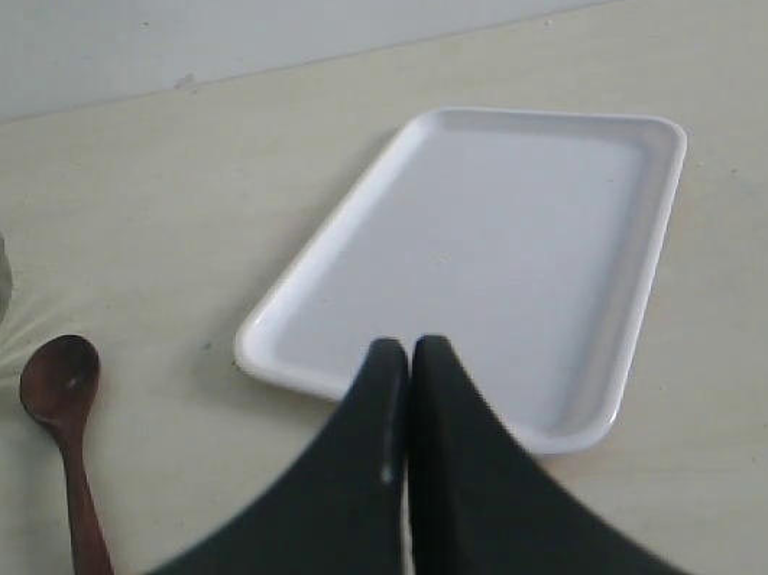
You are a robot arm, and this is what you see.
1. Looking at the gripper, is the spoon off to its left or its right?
Pretty sure it's left.
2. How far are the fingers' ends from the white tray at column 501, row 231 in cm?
Around 30.6 centimetres to the white tray.
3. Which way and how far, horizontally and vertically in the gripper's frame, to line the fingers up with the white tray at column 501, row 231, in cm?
Move the gripper 5.6 centimetres to the right and 9.4 centimetres down.
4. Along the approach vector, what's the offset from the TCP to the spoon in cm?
It's 22.5 centimetres.
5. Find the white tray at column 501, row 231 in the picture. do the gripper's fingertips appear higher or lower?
In the picture, the gripper's fingertips appear lower than the white tray at column 501, row 231.
